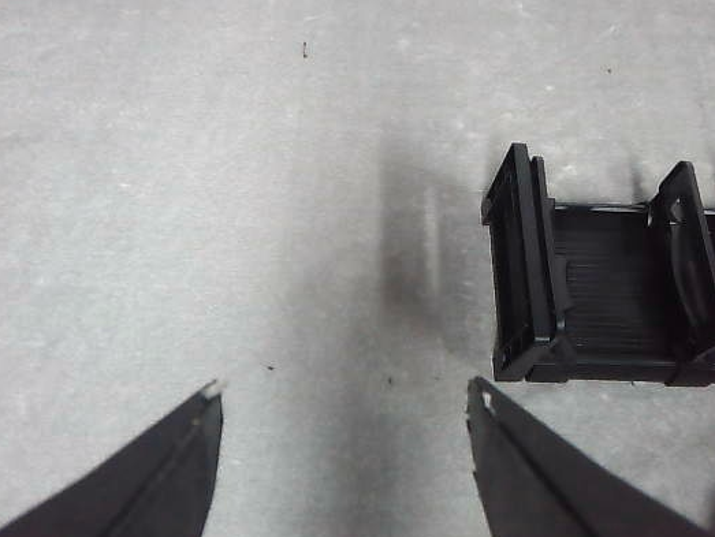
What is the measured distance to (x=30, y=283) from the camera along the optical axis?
1.296 feet

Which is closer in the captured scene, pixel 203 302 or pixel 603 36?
pixel 203 302

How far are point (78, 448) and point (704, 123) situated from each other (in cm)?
47.9

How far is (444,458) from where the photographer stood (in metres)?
0.36

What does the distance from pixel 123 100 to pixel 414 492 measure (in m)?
0.34

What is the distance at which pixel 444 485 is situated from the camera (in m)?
0.35

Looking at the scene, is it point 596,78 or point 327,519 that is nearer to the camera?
point 327,519

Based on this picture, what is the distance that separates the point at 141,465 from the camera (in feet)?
0.29

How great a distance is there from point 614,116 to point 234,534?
385mm

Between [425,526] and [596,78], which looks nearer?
[425,526]

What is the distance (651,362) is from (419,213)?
0.17 metres

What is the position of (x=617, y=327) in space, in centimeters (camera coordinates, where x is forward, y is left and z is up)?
(38.6, -15.9, -3.6)

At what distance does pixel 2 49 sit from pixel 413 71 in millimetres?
318

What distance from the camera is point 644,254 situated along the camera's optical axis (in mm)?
406

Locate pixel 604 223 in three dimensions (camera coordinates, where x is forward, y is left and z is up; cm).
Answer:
(41.1, -16.2, 3.0)

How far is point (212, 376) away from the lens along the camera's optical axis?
37.5 centimetres

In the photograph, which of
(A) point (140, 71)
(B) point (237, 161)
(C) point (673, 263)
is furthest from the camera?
(A) point (140, 71)

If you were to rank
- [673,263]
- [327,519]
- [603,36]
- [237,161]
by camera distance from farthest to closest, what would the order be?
[603,36] > [237,161] > [673,263] > [327,519]

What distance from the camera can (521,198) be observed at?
0.34m

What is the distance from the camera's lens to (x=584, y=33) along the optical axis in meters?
0.50

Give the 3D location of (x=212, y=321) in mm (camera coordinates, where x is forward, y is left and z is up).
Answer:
(389, 91, -33)

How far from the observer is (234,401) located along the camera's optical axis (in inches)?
14.53

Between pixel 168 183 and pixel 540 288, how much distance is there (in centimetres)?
25.9
